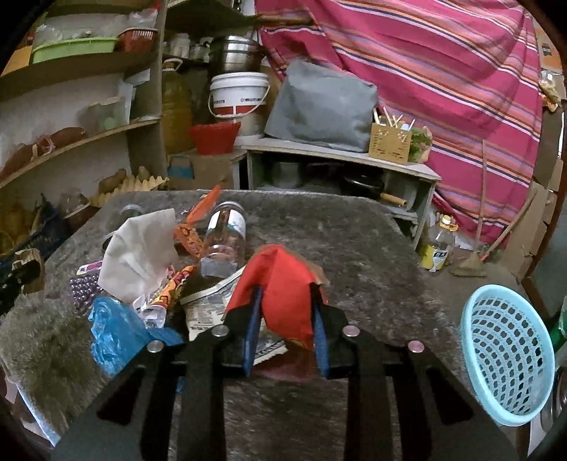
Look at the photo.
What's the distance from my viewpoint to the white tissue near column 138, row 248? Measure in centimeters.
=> approximately 20.1 centimeters
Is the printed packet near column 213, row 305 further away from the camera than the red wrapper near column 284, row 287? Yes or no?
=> yes
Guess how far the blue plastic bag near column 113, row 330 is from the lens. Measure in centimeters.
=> approximately 9.3 centimeters
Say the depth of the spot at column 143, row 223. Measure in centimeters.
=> approximately 20.2 centimeters
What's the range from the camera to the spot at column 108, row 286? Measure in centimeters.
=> approximately 17.6 centimeters
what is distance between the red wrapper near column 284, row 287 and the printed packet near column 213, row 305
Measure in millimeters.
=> approximately 143 millimeters
